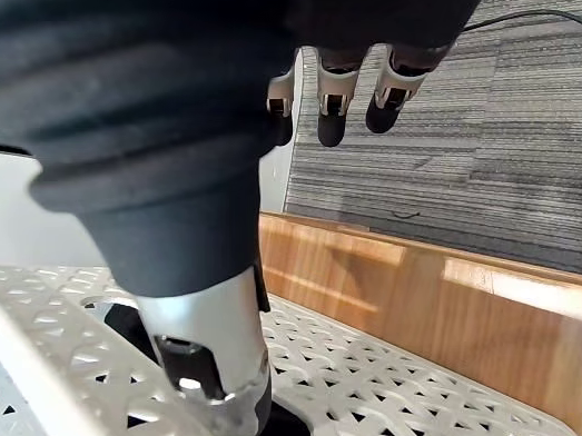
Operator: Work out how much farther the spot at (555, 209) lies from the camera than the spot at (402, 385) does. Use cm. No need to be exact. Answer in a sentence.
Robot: The depth of the spot at (555, 209) minus the depth of the spot at (402, 385) comes out to 34 cm.
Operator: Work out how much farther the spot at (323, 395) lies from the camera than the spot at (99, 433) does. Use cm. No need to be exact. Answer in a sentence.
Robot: The depth of the spot at (323, 395) minus the depth of the spot at (99, 433) comes out to 4 cm.
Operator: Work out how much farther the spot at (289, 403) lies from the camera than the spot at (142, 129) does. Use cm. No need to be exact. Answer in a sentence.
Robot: The depth of the spot at (289, 403) minus the depth of the spot at (142, 129) comes out to 5 cm.
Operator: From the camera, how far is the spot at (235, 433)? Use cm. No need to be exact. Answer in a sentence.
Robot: Seen from the camera, the spot at (235, 433) lies at a depth of 7 cm.
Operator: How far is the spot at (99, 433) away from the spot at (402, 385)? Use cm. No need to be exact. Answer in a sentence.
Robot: The straight-line distance between the spot at (99, 433) and the spot at (402, 385) is 10 cm.
